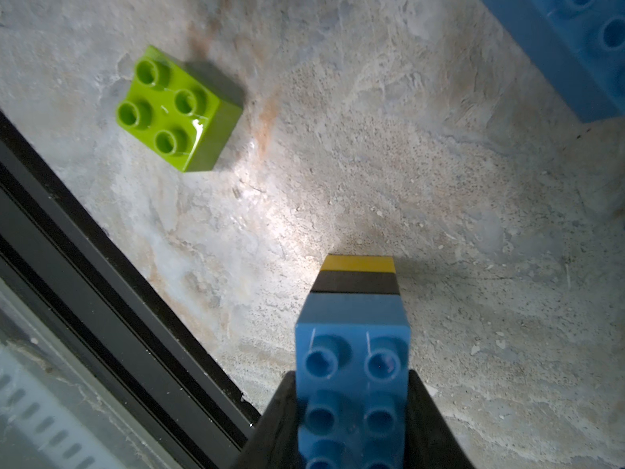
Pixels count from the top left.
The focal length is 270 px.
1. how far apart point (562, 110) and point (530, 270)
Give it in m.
0.063 m
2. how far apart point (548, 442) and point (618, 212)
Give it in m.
0.119 m
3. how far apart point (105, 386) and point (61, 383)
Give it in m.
0.024 m
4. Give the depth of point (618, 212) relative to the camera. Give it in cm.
9.7 cm
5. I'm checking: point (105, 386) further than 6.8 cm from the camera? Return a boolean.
True
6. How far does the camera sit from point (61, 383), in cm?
17.2 cm
